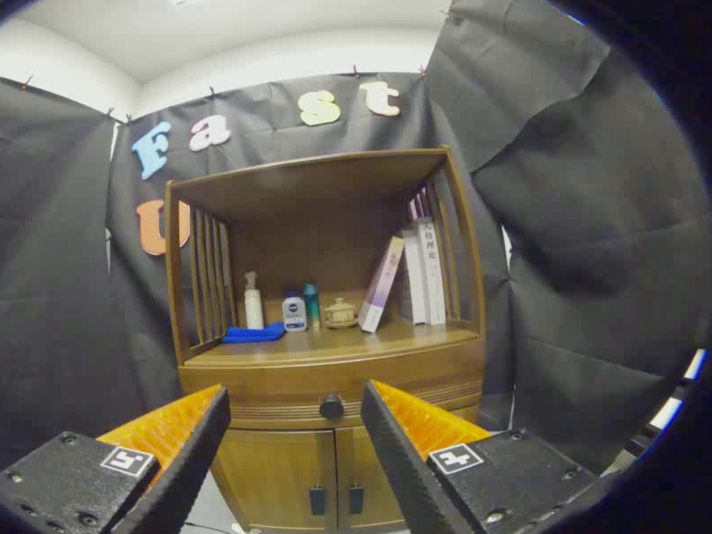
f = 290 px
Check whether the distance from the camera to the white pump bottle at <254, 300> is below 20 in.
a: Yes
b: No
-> b
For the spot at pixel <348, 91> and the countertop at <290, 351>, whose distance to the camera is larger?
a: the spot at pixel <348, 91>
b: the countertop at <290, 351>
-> a
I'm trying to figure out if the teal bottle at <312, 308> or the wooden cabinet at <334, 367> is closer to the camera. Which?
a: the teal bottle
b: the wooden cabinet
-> b
